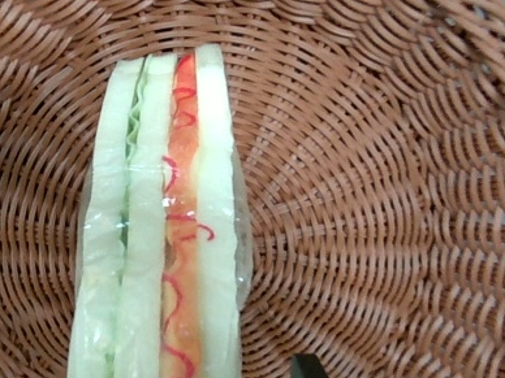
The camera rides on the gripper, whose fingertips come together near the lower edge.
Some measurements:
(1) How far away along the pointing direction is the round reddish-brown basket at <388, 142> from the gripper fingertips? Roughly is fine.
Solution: 8 cm
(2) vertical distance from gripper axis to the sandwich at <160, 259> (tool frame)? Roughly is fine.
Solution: 4 cm up
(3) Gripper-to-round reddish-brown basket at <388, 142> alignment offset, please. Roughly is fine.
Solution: 11 cm to the right, 7 cm up
